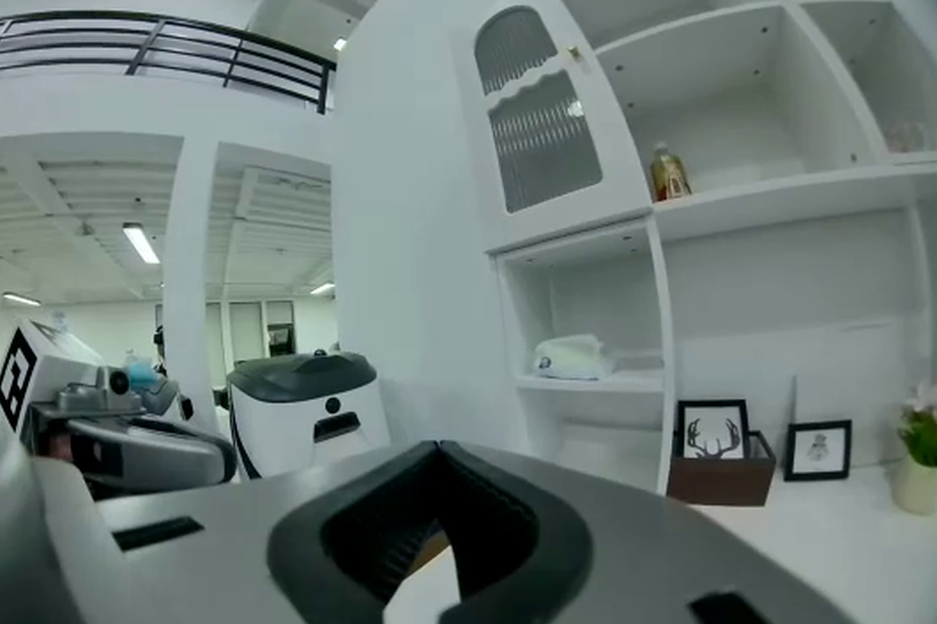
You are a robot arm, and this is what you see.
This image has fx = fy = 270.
Q1. Does the tissue pack seen at x=568, y=357 fit in 3 cm of space side to side?
(A) No
(B) Yes
A1. A

Q2. How far away does the tissue pack seen at x=568, y=357 sit from the point where this was shot?
(A) 43.5 cm
(B) 17.6 cm
(C) 27.7 cm
A2. A

